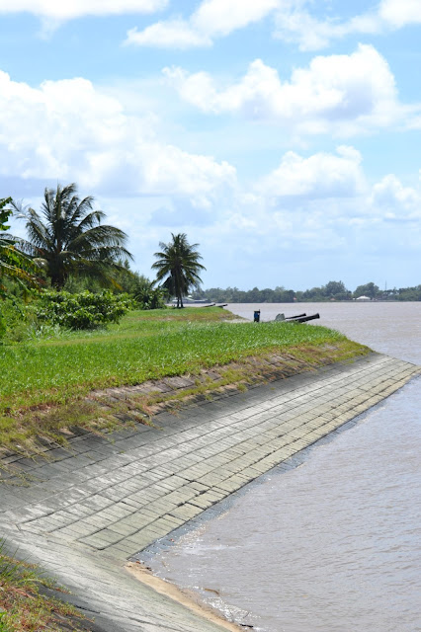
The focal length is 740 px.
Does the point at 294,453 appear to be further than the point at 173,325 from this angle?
No

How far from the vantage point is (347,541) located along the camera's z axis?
377 inches

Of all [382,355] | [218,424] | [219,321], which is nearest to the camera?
[218,424]

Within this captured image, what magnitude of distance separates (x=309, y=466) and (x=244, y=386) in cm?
492

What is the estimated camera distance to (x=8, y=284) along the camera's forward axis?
109ft

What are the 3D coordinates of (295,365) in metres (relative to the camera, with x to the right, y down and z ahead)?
(2.83, 1.65, 24.55)

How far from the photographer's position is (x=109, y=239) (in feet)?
132

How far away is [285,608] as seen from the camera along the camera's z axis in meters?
7.40

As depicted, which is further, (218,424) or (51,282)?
(51,282)

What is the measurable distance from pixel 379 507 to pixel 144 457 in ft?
11.9

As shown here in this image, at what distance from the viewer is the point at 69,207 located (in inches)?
1588

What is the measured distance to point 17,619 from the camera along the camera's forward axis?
4.78 meters

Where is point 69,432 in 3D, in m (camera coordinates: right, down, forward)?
(-2.07, 1.71, 10.90)

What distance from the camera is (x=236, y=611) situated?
286 inches

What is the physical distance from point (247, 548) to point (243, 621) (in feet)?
7.35

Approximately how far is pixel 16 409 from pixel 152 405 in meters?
3.44

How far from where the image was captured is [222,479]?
11.9 meters

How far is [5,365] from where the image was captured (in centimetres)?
1536

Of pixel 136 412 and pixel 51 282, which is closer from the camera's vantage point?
pixel 136 412

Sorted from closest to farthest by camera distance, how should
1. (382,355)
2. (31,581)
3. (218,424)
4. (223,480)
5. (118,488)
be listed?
(31,581) < (118,488) < (223,480) < (218,424) < (382,355)

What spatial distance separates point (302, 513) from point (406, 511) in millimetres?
1514

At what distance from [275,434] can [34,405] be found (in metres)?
5.98

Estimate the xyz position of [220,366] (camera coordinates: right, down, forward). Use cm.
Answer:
(28, 135, 1969)
